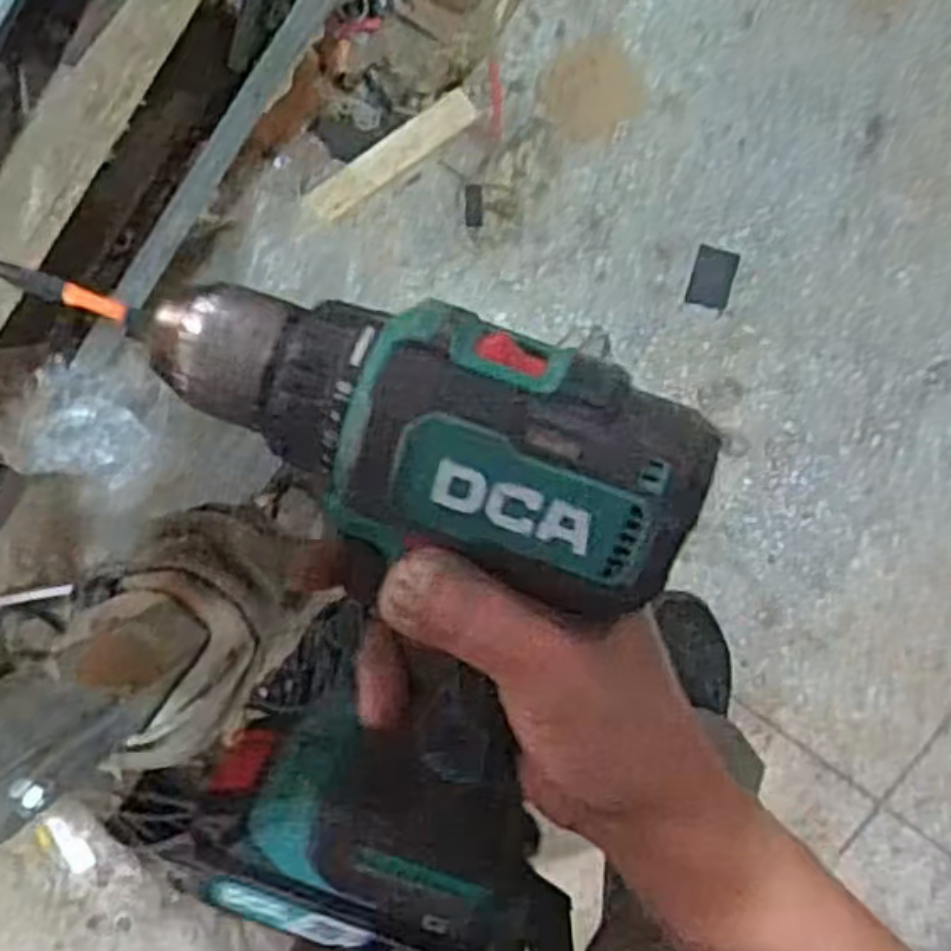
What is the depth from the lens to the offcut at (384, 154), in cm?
118.8
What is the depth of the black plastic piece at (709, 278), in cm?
121.2
